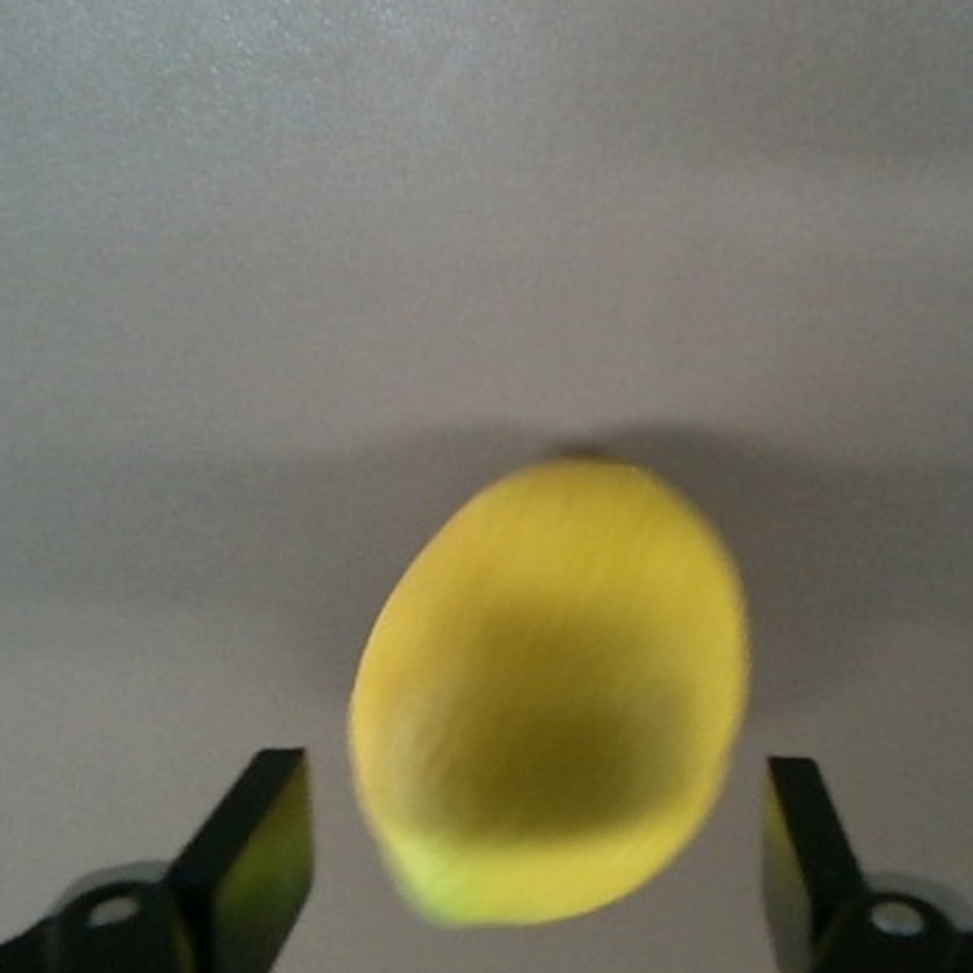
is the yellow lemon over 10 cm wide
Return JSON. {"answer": false}
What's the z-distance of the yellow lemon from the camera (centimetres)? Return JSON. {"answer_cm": 17.9}
